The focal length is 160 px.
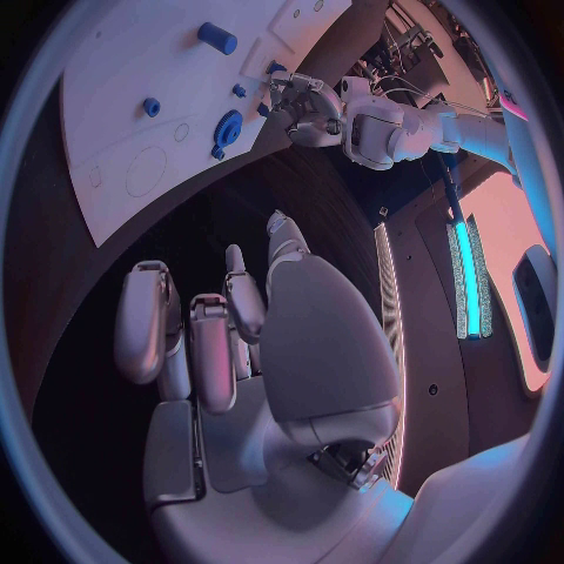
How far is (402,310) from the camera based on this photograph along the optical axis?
1.275 meters

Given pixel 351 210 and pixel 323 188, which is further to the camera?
pixel 351 210

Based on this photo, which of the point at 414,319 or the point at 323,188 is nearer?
the point at 414,319

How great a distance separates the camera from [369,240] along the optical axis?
1.973m

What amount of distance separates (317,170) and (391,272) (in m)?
1.284

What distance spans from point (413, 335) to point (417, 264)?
25.66 inches

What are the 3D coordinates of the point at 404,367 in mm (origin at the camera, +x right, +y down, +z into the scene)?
(1064, 575, 1003)

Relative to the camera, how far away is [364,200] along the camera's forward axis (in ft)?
7.143

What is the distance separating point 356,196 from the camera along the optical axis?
7.260ft

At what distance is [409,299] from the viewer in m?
1.254

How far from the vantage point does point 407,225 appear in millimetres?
1665

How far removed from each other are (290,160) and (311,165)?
0.408 meters

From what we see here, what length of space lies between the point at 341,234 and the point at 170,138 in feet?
4.711

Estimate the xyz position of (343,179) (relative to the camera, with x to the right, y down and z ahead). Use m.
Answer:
(1.026, -1.283, 2.156)

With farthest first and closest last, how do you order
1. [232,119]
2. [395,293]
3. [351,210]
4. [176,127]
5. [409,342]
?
[351,210] > [395,293] > [409,342] > [232,119] > [176,127]

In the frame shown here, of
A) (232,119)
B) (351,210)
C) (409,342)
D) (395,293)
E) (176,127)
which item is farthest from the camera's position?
(351,210)

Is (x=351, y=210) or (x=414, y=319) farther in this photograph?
(x=351, y=210)

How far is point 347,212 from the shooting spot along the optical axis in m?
1.691

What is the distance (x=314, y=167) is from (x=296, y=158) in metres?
0.306

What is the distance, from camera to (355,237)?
1.597 metres

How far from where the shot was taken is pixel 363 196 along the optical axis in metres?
2.157

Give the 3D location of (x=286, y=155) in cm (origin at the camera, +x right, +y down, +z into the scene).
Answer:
(6.8, -84.8, 117.2)

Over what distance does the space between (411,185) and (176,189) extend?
272.5 cm
